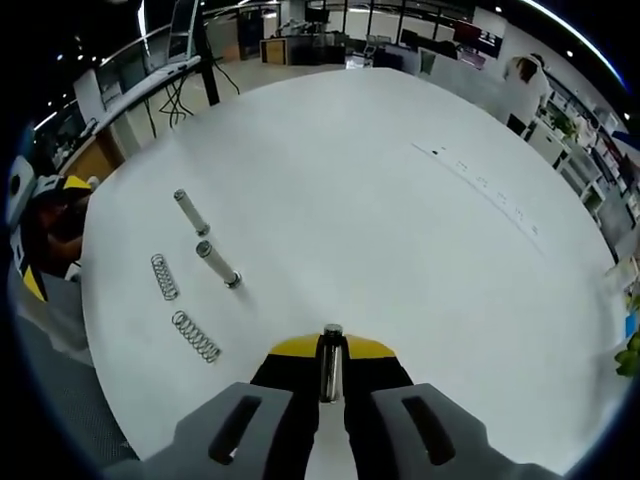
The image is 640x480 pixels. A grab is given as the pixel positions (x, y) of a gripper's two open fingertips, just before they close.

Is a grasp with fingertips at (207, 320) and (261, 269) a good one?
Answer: No

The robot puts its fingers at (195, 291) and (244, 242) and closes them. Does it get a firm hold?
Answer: Yes

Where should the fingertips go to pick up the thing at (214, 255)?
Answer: [[189, 280], [253, 252]]

